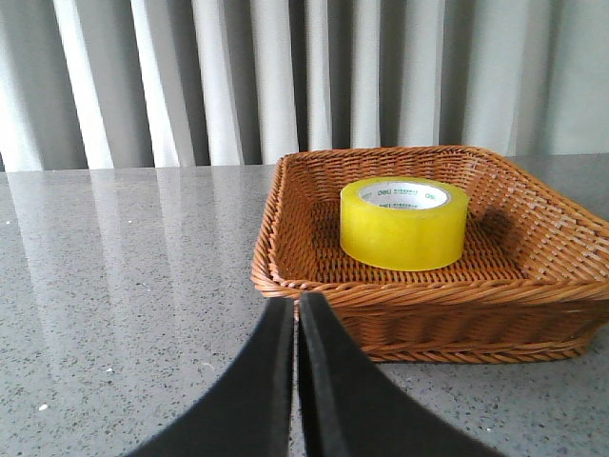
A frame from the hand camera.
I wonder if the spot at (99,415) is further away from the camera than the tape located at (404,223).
nope
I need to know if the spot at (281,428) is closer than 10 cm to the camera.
yep
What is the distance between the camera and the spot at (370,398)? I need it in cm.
approximately 7.0 cm
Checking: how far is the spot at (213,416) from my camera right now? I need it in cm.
approximately 6.6 cm
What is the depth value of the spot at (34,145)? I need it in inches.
approximately 29.9 in
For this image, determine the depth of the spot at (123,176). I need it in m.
approximately 0.736 m
